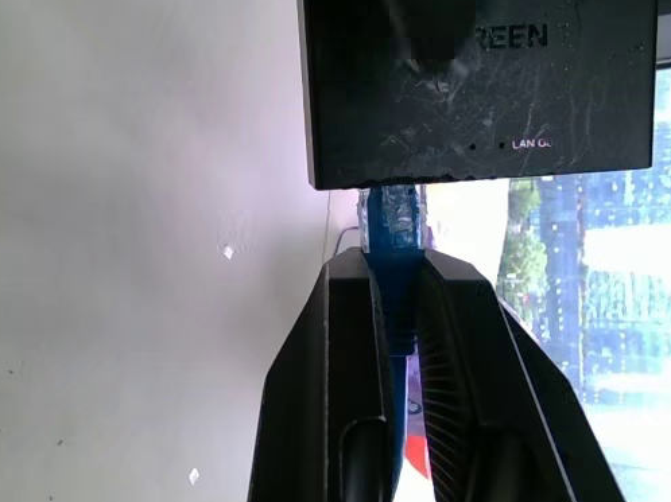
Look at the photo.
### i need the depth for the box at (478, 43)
7.3 centimetres

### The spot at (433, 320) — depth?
7.8 centimetres

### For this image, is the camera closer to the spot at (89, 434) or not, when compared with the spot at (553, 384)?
no

